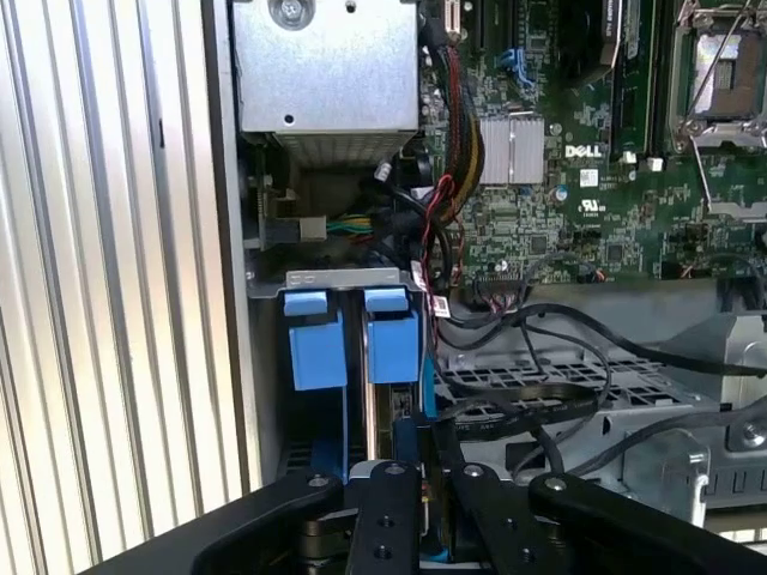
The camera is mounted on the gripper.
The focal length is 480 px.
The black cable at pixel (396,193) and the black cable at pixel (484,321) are 5 inches apart.
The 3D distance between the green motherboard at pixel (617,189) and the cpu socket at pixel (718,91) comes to 4 inches.
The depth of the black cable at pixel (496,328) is 14 inches.
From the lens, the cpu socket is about 13 inches away.
